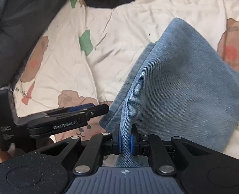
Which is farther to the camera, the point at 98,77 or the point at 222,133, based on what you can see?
the point at 98,77

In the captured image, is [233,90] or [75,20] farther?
[75,20]

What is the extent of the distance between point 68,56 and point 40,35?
0.656ft

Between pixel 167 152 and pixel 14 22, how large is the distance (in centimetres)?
54.9

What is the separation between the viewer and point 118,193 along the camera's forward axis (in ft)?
0.147

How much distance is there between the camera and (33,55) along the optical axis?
467mm

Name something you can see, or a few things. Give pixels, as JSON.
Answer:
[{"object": "dark quilt", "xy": [11, 17]}]

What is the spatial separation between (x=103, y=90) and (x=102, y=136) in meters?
0.263

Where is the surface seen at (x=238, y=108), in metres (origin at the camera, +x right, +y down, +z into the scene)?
(0.234, 0.023, 0.213)

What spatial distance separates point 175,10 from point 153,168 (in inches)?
14.83

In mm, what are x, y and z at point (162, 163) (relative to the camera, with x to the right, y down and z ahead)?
(20, 32, 61)

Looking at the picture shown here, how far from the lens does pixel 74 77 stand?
1.268 ft

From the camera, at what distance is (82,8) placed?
38.7 cm

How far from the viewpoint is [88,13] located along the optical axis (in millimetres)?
377

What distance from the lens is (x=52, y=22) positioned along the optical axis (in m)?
0.444

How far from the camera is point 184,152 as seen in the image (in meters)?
0.069

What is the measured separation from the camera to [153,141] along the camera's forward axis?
0.088 metres
